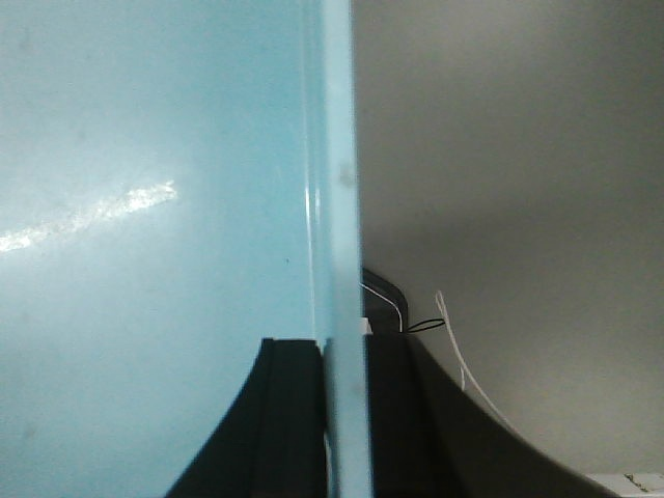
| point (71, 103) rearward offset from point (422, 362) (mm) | 73 |
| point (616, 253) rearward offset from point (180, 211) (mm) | 902 |
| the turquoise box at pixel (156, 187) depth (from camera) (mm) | 176 |
